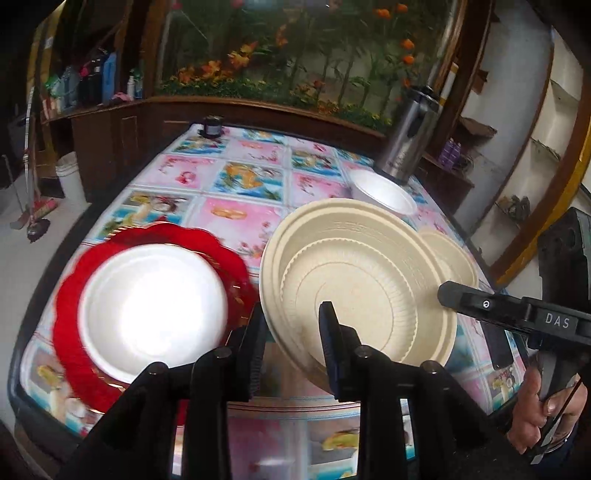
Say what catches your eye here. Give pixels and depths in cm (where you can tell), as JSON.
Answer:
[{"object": "white plate", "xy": [151, 307], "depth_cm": 16.5}, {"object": "red scalloped plate", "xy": [74, 318]}, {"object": "tabletop", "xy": [236, 185], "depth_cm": 38.8}]

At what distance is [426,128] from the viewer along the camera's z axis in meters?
0.48

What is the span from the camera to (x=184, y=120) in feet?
3.59

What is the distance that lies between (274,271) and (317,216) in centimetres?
5.9

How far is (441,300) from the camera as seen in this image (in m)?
0.14

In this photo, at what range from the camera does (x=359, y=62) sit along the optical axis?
1001mm

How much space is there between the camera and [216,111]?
1091 millimetres

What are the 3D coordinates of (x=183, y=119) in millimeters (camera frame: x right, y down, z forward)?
(-672, -781, 1091)

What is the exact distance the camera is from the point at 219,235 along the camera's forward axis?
11.58 inches

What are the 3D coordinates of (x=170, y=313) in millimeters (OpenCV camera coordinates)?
(-106, 55, 167)

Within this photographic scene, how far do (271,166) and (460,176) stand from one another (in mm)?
1598

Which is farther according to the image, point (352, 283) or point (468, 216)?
point (468, 216)

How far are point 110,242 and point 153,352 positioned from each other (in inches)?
5.22

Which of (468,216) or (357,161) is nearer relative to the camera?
(357,161)

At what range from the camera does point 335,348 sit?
3.23 inches

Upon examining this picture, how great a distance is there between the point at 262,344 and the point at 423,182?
84.7 centimetres

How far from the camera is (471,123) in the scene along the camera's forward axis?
1116 millimetres

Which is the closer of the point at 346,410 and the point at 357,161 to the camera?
the point at 346,410
